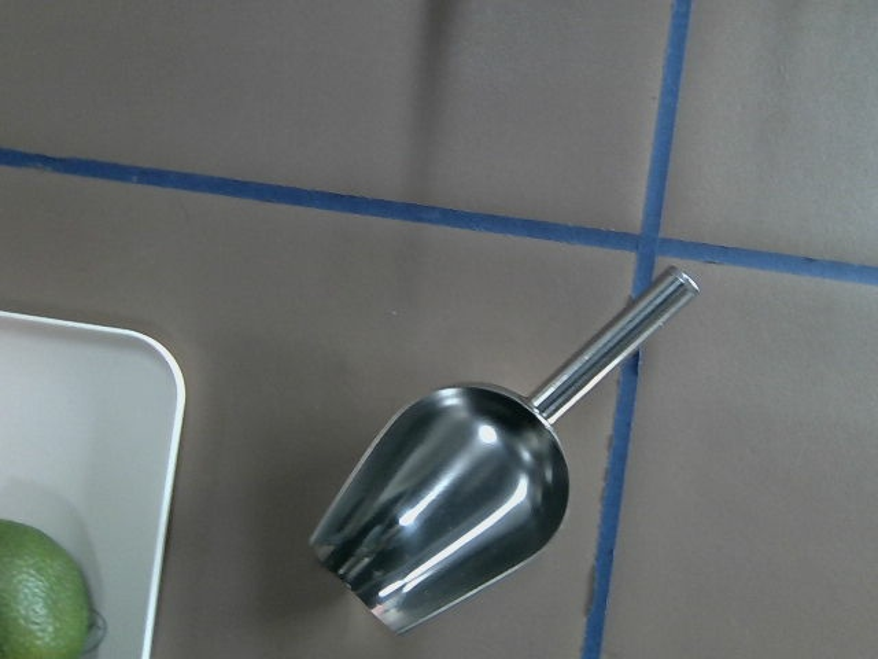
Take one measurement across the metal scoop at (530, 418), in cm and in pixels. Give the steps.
True span ≈ 23.4 cm
Edge pixels: (356, 593), (678, 271)
Span in the image = √((678 − 356)² + (593 − 271)²) = 455 px
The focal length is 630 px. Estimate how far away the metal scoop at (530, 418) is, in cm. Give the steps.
Distance from the camera = focal length × true span / span in the image = 630 × 23.4 / 455 = 32.4 cm
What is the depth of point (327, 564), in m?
0.340
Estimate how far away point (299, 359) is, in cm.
35.7
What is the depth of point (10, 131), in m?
0.361
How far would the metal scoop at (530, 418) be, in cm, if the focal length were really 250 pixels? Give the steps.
Distance from the camera = focal length × true span / span in the image = 250 × 23.4 / 455 = 12.9 cm
